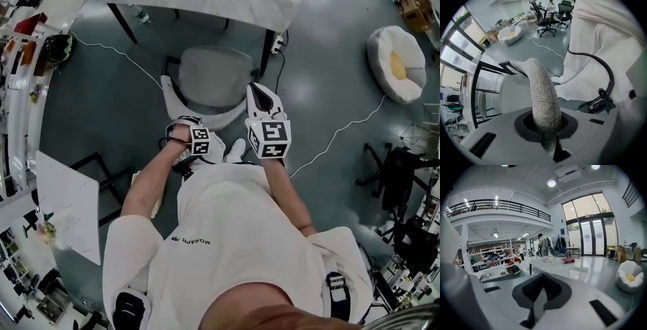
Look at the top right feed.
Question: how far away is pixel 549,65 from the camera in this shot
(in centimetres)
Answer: 91.6 cm.

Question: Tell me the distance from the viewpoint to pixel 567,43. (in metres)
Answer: 0.999 m.

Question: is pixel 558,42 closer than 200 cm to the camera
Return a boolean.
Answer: True

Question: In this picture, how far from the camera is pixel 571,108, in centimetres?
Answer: 74.2 cm.

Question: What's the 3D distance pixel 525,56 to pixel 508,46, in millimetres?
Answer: 942 mm.

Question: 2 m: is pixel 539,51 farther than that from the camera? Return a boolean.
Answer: False

